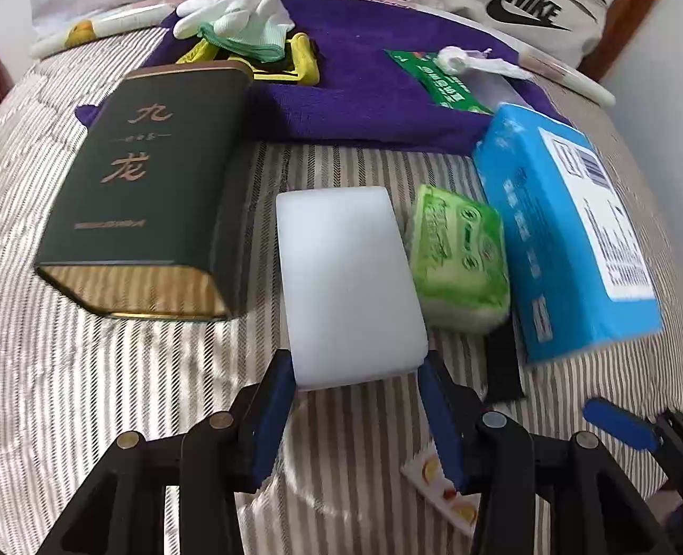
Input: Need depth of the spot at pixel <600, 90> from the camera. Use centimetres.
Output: 34 centimetres
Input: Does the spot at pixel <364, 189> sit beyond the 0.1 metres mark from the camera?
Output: yes
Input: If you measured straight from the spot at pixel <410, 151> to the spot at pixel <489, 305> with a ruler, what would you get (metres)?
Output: 0.13 metres
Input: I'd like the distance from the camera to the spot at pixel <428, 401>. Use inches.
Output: 4 inches
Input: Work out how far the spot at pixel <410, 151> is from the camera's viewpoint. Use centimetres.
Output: 21 centimetres
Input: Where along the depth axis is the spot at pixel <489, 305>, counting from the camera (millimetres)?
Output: 140 millimetres
